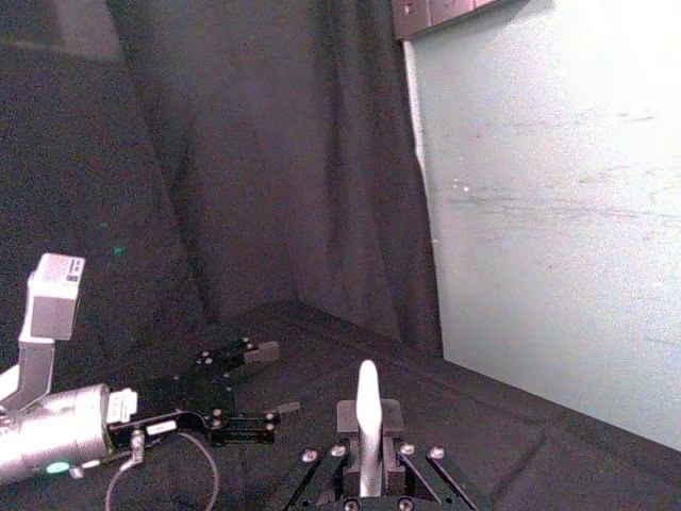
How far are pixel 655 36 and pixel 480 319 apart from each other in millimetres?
553

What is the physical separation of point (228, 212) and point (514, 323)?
595mm

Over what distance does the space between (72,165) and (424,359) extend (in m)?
0.606

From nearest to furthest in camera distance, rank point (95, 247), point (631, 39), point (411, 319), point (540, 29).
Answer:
point (631, 39) < point (540, 29) < point (95, 247) < point (411, 319)

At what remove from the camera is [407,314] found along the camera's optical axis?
3.089ft

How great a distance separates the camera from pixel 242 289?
0.850 m

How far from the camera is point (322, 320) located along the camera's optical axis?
2.469 feet

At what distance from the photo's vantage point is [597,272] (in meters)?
0.669

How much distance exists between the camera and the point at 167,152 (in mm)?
716

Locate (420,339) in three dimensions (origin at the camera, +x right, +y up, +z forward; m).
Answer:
(0.183, -0.188, 0.949)

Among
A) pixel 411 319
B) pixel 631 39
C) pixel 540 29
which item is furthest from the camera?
pixel 411 319

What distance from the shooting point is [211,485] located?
419 mm

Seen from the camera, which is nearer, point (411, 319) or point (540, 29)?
point (540, 29)

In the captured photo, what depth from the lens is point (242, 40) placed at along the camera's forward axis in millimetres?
732

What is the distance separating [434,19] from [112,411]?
74.5 centimetres

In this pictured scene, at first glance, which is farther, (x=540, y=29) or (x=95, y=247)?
(x=95, y=247)

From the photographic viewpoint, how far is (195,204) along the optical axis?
2.503 feet

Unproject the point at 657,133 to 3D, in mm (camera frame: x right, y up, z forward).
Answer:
(427, 165, 559)

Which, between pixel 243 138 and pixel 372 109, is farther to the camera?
pixel 372 109

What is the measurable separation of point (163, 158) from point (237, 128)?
143 millimetres

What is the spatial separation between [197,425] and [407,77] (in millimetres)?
736

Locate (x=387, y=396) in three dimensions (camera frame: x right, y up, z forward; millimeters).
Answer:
(58, -171, 509)

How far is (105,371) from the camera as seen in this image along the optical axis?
2.356 ft
